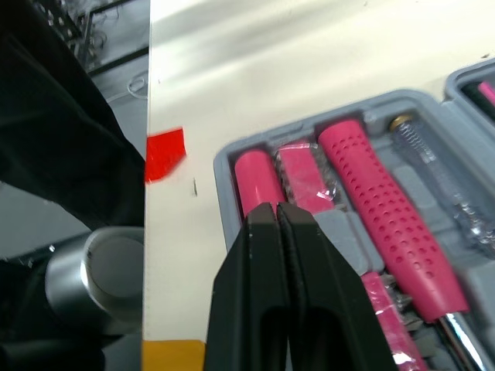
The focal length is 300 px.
What is the real-world size of the pink handles @ (364, 201) at its longest in inches? Return JSON. Answer: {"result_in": 3.7}
Tell me how wide the pink handles @ (364, 201) is. Report lengths in inches. Return JSON. Answer: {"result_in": 0.8}
